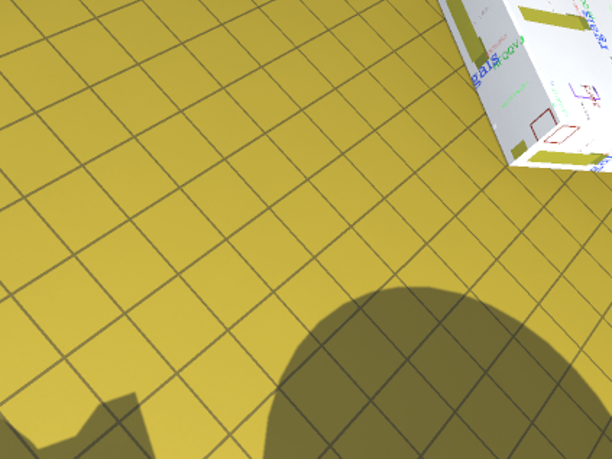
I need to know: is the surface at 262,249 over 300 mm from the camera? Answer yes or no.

no

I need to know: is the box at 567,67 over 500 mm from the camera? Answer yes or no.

no

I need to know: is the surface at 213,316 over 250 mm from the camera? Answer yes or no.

no

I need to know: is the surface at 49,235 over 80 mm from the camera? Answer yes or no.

yes

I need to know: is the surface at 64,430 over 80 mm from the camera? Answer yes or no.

yes

